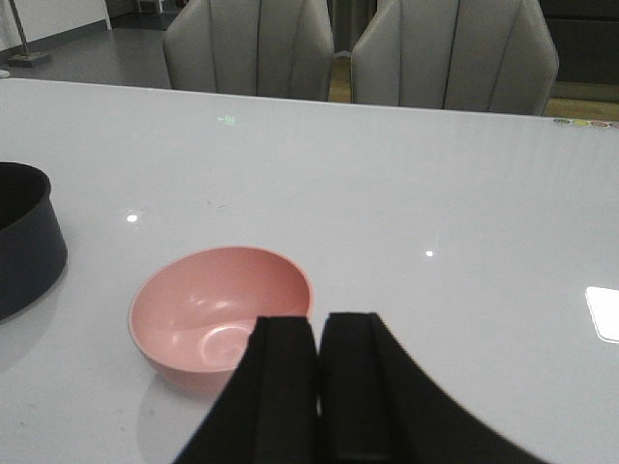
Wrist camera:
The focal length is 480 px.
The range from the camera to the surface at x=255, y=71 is 51.9 in.
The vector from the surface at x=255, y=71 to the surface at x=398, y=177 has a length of 32.2 in.
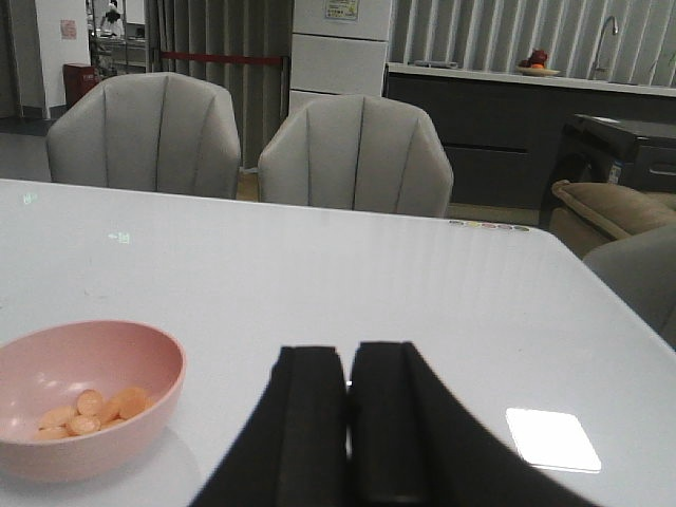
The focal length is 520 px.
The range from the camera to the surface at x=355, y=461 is 3.1 in.
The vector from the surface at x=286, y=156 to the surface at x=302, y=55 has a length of 66.8 in.
